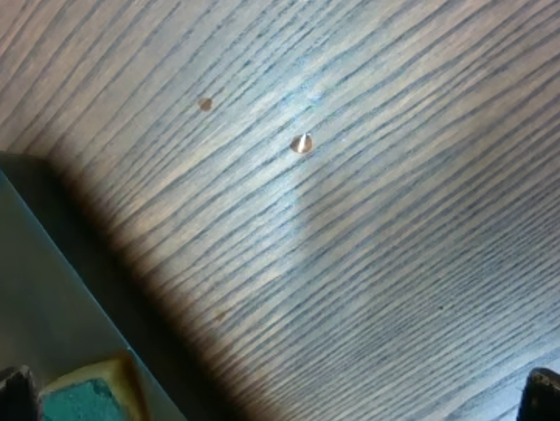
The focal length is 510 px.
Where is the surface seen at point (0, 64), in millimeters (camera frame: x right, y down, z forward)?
(-142, -74, 253)

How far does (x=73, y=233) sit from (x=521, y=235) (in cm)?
20.7

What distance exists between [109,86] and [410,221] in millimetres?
156

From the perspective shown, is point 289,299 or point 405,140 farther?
point 289,299

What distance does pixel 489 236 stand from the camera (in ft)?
0.715

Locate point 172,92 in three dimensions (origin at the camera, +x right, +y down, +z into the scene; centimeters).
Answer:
(-5.0, -5.6, 23.6)

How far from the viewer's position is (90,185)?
25.4 centimetres

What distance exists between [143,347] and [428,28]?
19.2 centimetres

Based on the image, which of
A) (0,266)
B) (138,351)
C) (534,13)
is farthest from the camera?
(0,266)

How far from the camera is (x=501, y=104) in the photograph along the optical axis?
20.8 centimetres

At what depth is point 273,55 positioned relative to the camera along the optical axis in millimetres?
224

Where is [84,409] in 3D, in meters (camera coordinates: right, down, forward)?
(-0.098, 0.099, 0.250)

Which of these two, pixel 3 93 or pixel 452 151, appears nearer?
pixel 452 151

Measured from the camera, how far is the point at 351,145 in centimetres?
22.3

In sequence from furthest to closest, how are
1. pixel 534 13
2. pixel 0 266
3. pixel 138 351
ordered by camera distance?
pixel 0 266
pixel 138 351
pixel 534 13

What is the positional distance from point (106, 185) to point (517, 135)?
191mm

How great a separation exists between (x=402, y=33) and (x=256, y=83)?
6.6 cm

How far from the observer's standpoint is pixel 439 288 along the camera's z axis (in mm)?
226

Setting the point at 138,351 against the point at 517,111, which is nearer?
the point at 517,111

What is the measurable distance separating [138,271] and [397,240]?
0.426 feet

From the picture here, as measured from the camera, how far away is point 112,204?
9.96 inches

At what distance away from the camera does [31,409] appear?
95 mm

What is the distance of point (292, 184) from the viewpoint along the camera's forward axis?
0.232m
